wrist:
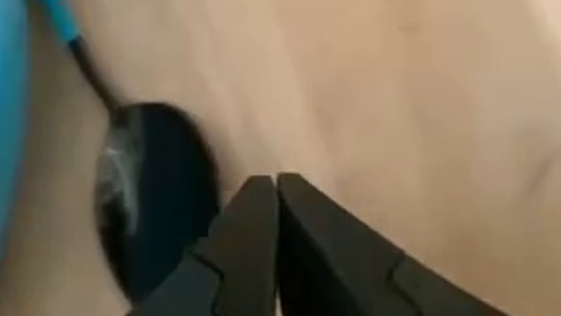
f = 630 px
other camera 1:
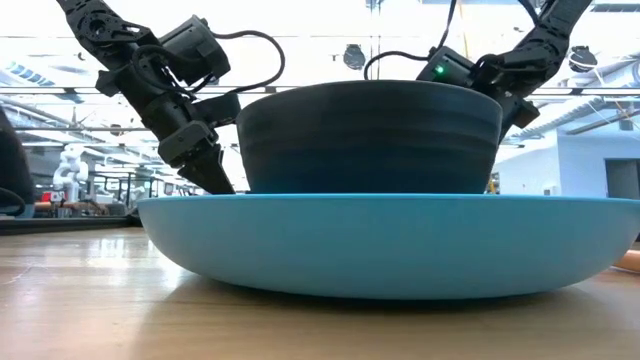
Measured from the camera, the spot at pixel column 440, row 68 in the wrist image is 12.7 cm away.
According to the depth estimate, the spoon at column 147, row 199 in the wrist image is 13.0 cm from the camera.
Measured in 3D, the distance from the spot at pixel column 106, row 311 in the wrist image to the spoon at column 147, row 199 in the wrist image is 3.6 cm.
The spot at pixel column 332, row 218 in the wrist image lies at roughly 8.7 cm from the camera.
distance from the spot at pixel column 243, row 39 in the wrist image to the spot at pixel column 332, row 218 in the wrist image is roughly 6.8 cm
